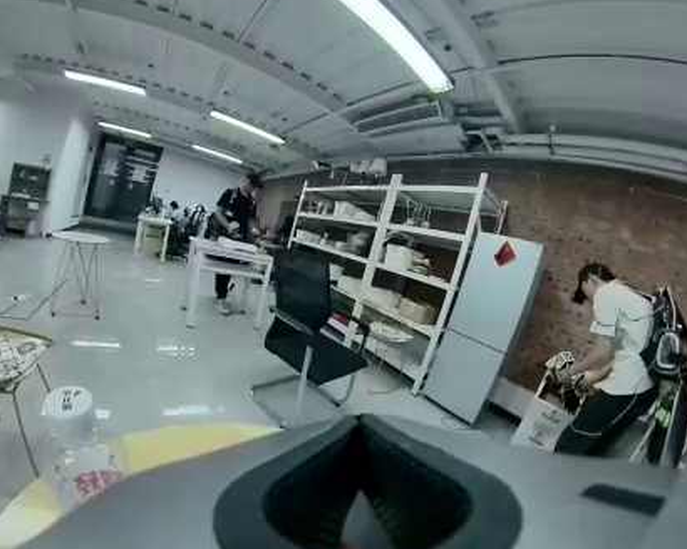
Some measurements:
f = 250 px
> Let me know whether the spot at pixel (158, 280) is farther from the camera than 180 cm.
Yes
